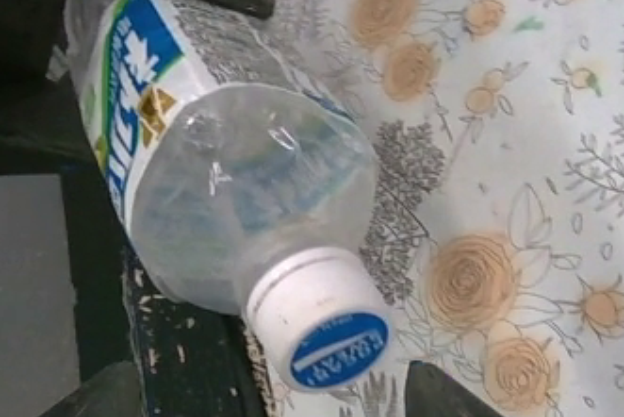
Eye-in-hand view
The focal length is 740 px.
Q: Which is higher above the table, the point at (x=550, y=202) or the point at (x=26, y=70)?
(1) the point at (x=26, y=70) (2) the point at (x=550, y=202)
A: 1
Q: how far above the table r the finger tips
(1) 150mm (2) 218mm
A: 1
